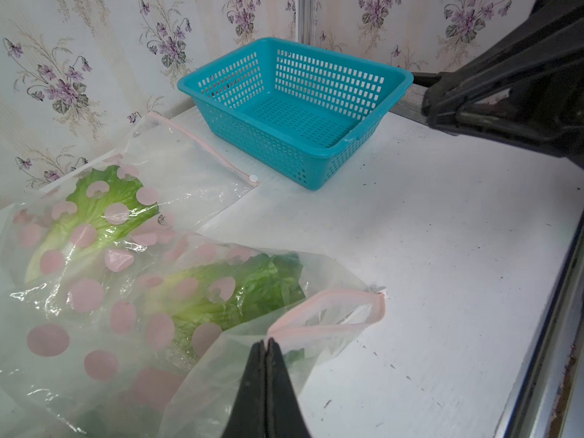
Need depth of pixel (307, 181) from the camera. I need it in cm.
39.7 cm
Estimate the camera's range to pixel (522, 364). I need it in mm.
281 mm
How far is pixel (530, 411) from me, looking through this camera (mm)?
260 mm
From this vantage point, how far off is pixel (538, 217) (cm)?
38.8 cm
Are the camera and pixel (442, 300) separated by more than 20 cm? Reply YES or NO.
YES
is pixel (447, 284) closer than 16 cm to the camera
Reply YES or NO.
NO
